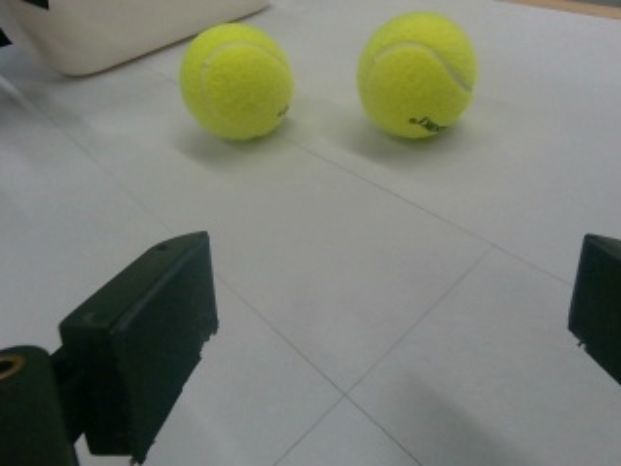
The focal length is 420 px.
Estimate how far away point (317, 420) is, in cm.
13.9
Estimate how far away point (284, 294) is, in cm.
17.8
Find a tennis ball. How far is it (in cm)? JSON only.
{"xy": [418, 63], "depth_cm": 20.9}
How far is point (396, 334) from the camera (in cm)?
16.0
